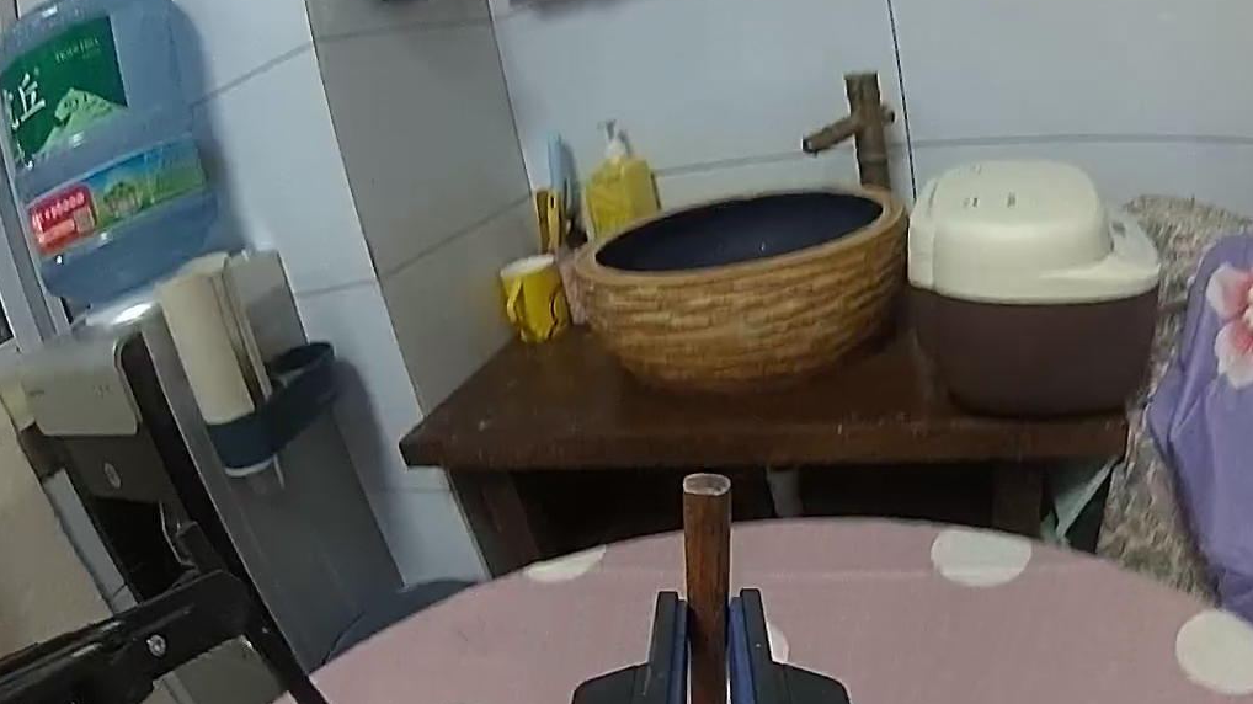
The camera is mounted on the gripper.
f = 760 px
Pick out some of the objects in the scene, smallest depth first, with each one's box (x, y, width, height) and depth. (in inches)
- white and brown container: [908, 160, 253, 256], 22.0 in
- brown woven basin: [576, 188, 329, 203], 27.5 in
- yellow mug: [500, 255, 71, 88], 41.3 in
- yellow soap bottle: [582, 119, 78, 120], 41.4 in

